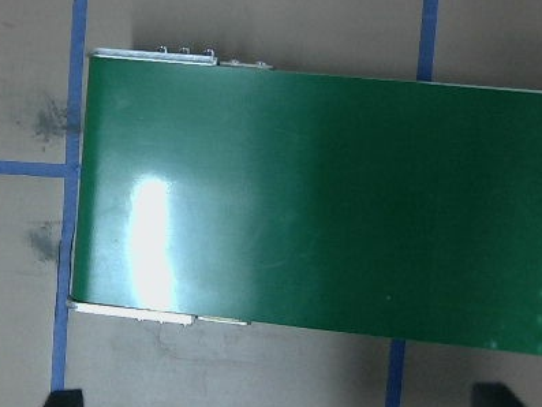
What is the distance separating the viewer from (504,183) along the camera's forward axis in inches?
14.55

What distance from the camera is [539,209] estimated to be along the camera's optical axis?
0.37 m

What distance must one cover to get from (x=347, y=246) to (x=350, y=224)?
1.3cm

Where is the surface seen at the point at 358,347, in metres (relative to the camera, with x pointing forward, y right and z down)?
(0.450, 0.060, 0.100)

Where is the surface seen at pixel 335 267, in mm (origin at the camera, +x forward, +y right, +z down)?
(376, 37, 37)

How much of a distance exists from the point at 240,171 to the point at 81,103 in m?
0.15

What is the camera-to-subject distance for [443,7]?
426 mm

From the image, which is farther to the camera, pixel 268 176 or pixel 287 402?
pixel 287 402

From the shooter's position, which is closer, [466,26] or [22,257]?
[466,26]

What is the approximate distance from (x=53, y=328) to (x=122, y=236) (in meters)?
0.13

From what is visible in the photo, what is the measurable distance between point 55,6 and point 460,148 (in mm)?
293

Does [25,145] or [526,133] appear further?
[25,145]

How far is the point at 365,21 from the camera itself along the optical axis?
0.43 meters

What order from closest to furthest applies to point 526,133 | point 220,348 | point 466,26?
point 526,133 → point 466,26 → point 220,348

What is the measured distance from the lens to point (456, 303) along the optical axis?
37.4 centimetres

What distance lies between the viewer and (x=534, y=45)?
1.397ft

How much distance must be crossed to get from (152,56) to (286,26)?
107mm

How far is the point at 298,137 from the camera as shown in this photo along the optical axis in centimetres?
37.2

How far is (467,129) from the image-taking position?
14.48 inches

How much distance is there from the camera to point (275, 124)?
14.63 inches

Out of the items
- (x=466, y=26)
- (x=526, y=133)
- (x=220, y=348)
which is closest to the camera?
(x=526, y=133)

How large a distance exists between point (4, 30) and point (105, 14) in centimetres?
7.6

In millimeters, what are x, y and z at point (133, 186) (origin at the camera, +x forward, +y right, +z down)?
(378, -84, -10)
